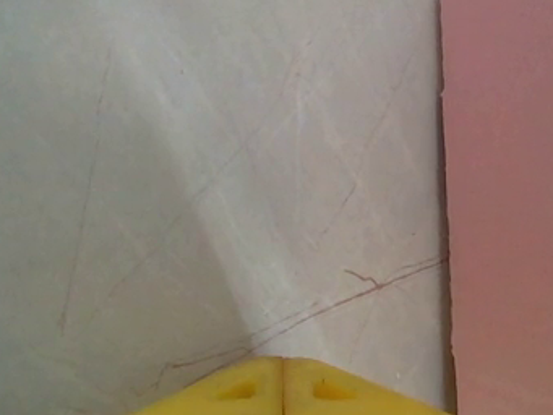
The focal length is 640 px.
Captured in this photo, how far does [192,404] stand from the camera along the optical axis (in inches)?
3.06

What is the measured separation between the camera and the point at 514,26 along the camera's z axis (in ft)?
0.295

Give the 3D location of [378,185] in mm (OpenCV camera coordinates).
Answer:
(17, -4, 104)

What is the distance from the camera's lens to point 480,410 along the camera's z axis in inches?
4.25

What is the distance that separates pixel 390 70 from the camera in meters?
0.102

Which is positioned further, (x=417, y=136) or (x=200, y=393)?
(x=417, y=136)

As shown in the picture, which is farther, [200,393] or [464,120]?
[464,120]

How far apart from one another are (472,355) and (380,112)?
0.143ft

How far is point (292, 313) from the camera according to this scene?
0.320 feet

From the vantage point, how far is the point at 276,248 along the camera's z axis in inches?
3.73

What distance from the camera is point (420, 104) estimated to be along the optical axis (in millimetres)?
107

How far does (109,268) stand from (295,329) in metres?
0.031

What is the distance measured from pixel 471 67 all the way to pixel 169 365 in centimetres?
6.4

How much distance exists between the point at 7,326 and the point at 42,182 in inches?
0.68

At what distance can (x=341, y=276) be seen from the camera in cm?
10.2

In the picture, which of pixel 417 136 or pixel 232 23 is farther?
pixel 417 136

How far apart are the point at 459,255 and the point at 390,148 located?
22mm

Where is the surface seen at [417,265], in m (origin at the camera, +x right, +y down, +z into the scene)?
(0.024, 0.010, 0.111)

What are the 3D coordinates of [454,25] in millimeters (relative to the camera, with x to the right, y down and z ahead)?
(29, -30, 101)

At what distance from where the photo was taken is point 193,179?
86 millimetres
